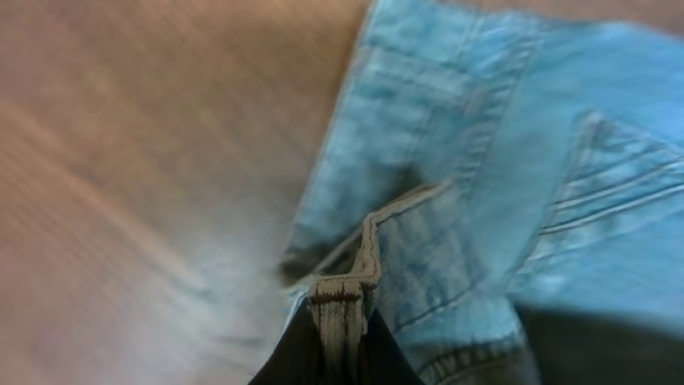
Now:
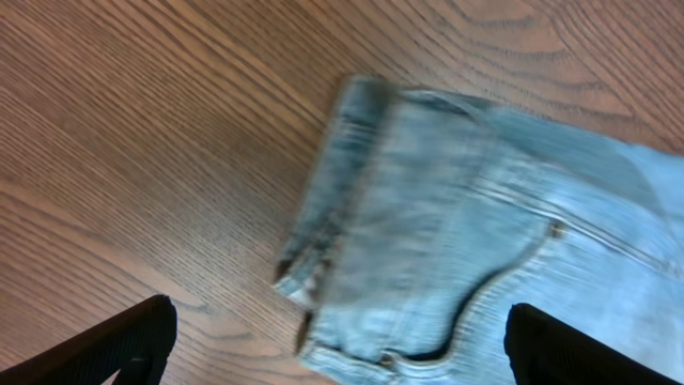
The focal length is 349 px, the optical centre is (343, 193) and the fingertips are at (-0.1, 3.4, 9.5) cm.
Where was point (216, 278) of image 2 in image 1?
[229, 255]
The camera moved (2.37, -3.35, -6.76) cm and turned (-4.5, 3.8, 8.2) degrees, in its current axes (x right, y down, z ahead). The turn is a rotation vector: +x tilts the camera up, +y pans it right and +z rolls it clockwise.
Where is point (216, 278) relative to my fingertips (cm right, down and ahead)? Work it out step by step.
In image 1: (229, 255)
Lens distortion: small
With the camera's turn undone = (229, 255) rotated by (4.5, -3.8, -8.2) degrees = (213, 246)
Parallax in y = 246 − 278 = -32 px
Pixels from centre = 246 − 193 = 53 px
Depth = (focal length × move down − pixels from centre × move ahead) / parallax = (349 × (-3.35) − 53 × (-6.76)) / (-32) = (-1169.15 − (-358.28)) / (-32) = -810.87 / (-32) = 25.3 cm
Right of the camera = (x − centre x) × depth / focal length = (216 − 343) × 25.3 / 349 = -9.2 cm
Down from the camera = (y − centre y) × depth / focal length = (278 − 193) × 25.3 / 349 = 6.2 cm
From the fingertips = (right, down, depth) − fingertips = (-9.2, 6.2, 25.3) − (-0.1, 3.4, 9.5) = (-9.1, 2.8, 15.8) cm
Is that point where the fingertips would close? no
